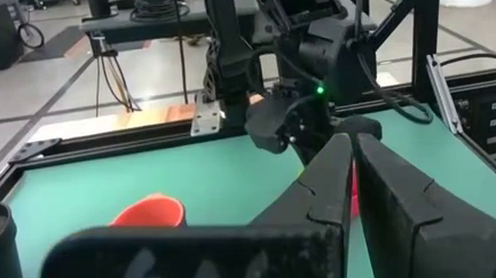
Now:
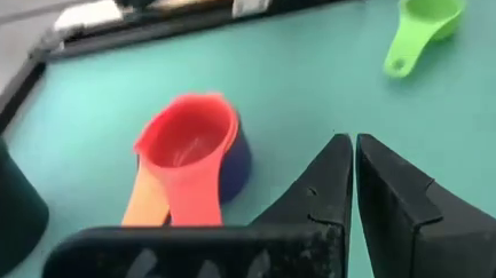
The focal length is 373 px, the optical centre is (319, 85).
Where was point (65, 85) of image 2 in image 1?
[40, 188]
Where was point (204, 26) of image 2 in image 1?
[165, 144]
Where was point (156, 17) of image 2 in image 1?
[125, 136]
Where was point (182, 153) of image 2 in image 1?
hidden
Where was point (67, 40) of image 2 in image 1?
[44, 151]
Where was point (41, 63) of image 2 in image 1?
[19, 169]
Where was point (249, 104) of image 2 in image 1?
[198, 202]
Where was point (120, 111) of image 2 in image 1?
[91, 208]
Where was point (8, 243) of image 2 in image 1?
out of view
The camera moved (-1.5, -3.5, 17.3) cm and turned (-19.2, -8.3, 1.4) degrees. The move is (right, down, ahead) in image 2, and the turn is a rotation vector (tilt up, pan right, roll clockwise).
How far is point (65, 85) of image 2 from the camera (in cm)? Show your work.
Match in image 1: (40, 188)
Lens distortion: small
Without the rotation = (40, 188) rotated by (19.2, 8.3, -1.4) degrees = (125, 62)
Shift in x = 125 - 65 = 60 px
Pixels from centre = 125 - 319 = -194 px
Depth = (focal length · move right - pixels from centre · move ahead) / shift = (373 · (-1.5) - (-194) · 17.3) / 60 = (-559.5 - (-3356.2)) / 60 = 2796.7 / 60 = 46.6 cm
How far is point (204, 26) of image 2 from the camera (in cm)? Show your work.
Match in image 1: (165, 144)
Lens distortion: small
Without the rotation = (165, 144) rotated by (19.2, 8.3, -1.4) degrees = (225, 21)
Shift in x = 225 - 204 = 21 px
Pixels from centre = 225 - 319 = -94 px
Depth = (focal length · move right - pixels from centre · move ahead) / shift = (373 · (-1.5) - (-94) · 17.3) / 21 = (-559.5 - (-1626.2)) / 21 = 1066.7 / 21 = 50.8 cm
